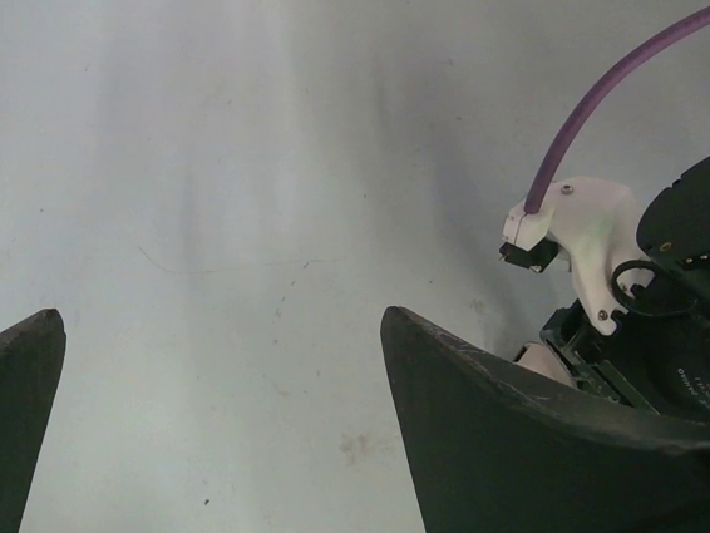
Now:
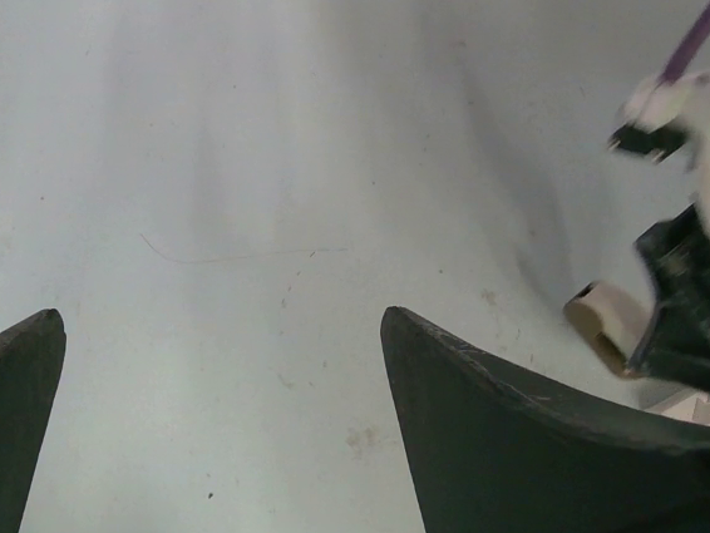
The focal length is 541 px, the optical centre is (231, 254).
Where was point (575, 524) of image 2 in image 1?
on the gripper
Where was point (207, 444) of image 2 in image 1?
[203, 451]
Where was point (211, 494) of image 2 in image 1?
[207, 501]
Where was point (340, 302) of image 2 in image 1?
[333, 312]
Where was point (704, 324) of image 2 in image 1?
moved
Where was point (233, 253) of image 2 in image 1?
[229, 265]
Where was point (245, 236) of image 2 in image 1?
[240, 247]
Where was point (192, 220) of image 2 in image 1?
[188, 232]
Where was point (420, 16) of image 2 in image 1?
[409, 36]
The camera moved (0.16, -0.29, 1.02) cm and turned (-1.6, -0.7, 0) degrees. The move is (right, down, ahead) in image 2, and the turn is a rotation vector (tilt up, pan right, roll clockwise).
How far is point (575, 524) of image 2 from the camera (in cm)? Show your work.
Match in image 1: it moves with the camera, so can't triangulate
Depth by eye: about 6.7 cm
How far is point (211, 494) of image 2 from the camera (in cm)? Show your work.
Match in image 1: (207, 501)
Lens distortion: small
With the camera's turn undone = (207, 501) rotated by (1.6, 0.7, 0) degrees = (214, 483)
Shift in y = 483 - 494 = -11 px
Pixels from centre = 483 - 254 = 229 px
Depth = (focal length * move down - pixels from centre * move ahead) / shift = (541 * (-0.29) - 229 * 1.02) / (-11) = (-156.89 - 233.58) / (-11) = -390.47 / (-11) = 35.5 cm
